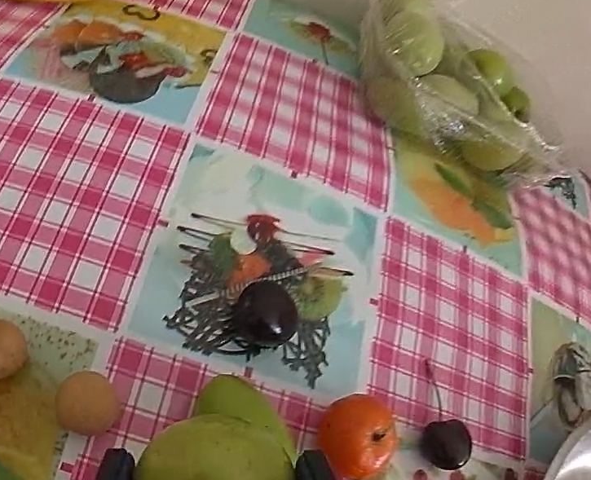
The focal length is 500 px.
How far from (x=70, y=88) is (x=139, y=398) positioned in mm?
184

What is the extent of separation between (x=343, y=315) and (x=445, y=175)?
0.518ft

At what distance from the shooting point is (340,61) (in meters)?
0.38

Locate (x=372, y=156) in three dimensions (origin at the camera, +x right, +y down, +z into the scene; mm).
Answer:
(52, -57, 329)

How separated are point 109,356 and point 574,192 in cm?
45.1

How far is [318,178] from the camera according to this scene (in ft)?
0.97

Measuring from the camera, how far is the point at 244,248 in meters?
0.25

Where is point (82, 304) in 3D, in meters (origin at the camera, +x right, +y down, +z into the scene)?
(-0.094, 0.027, 0.206)

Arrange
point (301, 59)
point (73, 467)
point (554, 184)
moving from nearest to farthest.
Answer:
point (73, 467) < point (301, 59) < point (554, 184)

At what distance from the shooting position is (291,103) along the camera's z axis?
0.33 m

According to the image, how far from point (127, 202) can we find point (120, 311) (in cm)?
5.9

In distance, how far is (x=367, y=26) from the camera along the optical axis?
35.3cm

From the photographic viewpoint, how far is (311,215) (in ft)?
0.93

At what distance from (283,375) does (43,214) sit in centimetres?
13.9

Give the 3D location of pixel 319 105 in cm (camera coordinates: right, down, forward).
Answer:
(1.8, -9.3, 33.9)

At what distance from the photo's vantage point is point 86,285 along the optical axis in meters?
0.21

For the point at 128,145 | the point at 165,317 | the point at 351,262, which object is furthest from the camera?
the point at 351,262

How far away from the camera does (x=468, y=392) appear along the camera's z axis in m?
0.27

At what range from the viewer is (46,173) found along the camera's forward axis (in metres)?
0.23

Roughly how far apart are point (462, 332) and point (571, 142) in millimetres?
303

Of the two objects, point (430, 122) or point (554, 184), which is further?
point (554, 184)

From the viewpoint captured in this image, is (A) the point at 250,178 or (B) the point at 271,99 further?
(B) the point at 271,99

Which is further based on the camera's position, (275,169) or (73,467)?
(275,169)
